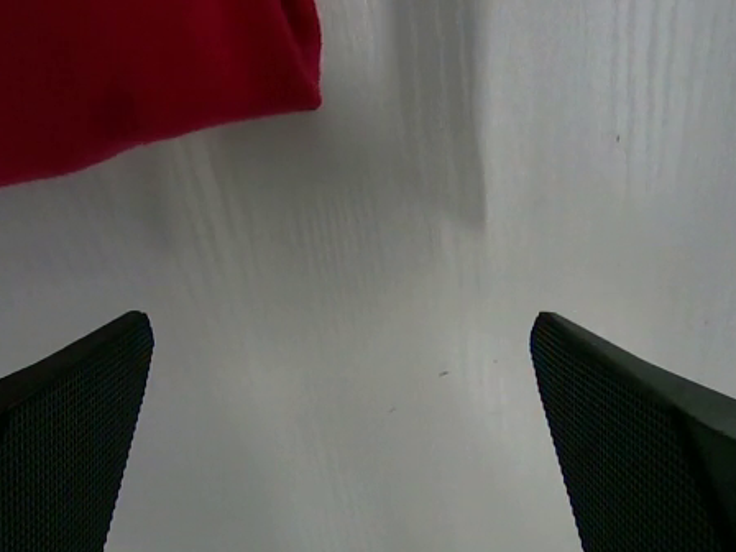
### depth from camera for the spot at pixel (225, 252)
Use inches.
6.5 inches

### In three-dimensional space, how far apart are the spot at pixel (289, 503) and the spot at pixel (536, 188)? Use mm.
136 millimeters

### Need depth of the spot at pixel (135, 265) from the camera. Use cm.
16.5 centimeters

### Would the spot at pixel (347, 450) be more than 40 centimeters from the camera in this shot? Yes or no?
no

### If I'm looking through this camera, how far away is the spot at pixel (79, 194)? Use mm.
152 millimeters

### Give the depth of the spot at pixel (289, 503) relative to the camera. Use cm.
22.4 centimeters

